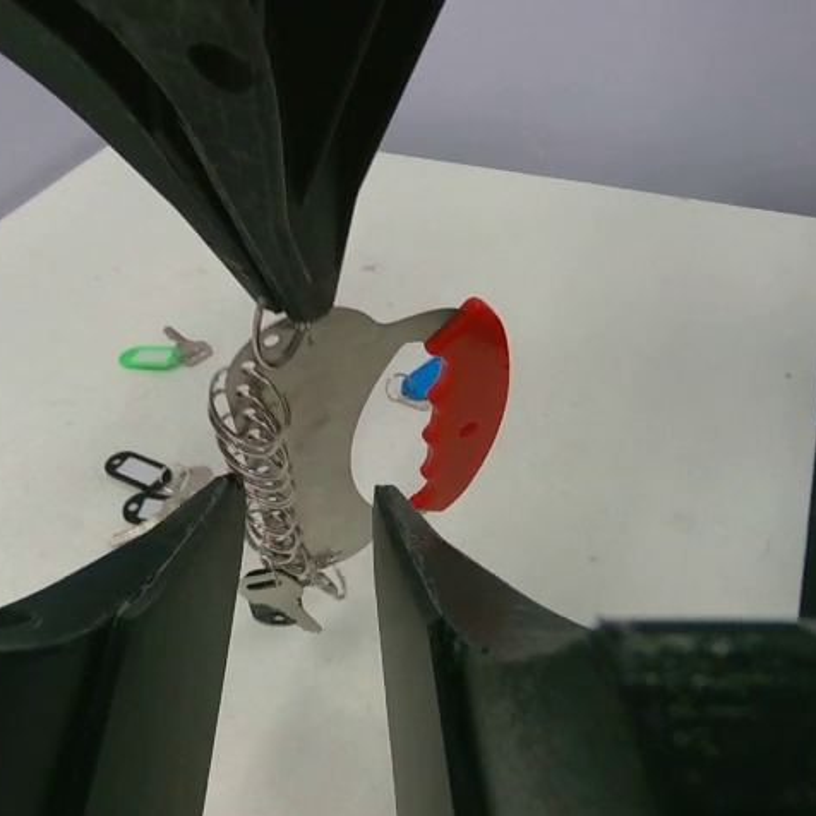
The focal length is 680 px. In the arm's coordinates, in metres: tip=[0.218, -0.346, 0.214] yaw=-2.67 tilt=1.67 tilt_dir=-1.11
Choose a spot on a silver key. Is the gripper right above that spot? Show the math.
Silver key: at (275, 590)
Where the gripper would land: (304, 496)
Error right in the image ≈ -0.026 m
Error up in the image ≈ 0.038 m (measured parallel to the ground, though from here the point appears below the landing spot)
Image right, in the arm's axes = (cos(yaw), sin(yaw)) = (cos(-2.67), sin(-2.67)) = (-0.891, -0.454)
Image up, in the arm's axes = (-sin(yaw), cos(yaw)) = (0.454, -0.891)
Move = error right × image right + error up × image up = -0.026 × (-0.891, -0.454) + 0.038 × (0.454, -0.891) = (0.040, -0.022) m
New position = tip + move = (0.218, -0.346) + (0.040, -0.022) = (0.258, -0.368) m
Length of the move = √(0.040² + (-0.022)²) = 0.046 m
Lined up (within 0.02 m)? 0.046 ≥ 0.02, so no
